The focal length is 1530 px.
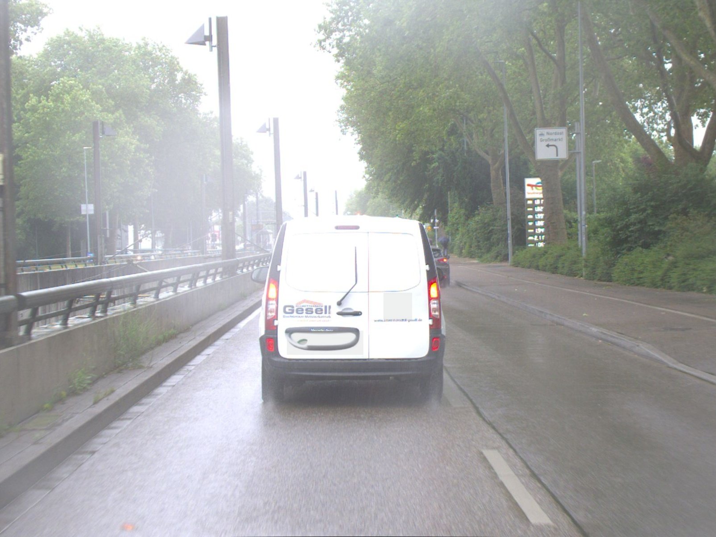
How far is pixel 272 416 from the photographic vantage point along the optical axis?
13.6 m

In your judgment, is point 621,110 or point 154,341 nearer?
point 154,341

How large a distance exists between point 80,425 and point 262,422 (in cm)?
171

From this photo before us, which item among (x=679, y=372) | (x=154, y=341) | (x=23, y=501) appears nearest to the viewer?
(x=23, y=501)

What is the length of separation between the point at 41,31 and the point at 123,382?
5424 cm

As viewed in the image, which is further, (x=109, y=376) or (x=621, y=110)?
(x=621, y=110)

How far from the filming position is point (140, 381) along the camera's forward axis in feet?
52.1

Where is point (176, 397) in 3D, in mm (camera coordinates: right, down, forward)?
(-1805, 1272, 15241)

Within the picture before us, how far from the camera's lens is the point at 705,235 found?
4121 cm

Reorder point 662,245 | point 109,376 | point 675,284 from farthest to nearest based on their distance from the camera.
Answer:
point 662,245
point 675,284
point 109,376

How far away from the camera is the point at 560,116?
70653 millimetres

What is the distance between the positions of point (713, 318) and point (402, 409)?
45.2 feet

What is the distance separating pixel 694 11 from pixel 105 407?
33324mm

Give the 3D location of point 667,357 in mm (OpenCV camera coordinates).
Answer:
(3999, 1148, 19843)

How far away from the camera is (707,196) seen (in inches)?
1786

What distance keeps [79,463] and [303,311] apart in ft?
10.6

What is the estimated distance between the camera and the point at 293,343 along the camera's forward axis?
13.6 m

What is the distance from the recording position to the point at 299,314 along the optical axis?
13660 millimetres

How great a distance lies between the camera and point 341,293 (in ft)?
44.7

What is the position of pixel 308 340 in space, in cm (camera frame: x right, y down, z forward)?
(-44, 64, 1367)

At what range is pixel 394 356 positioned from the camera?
1362cm

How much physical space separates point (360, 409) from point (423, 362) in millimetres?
697

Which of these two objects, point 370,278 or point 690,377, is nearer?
point 370,278
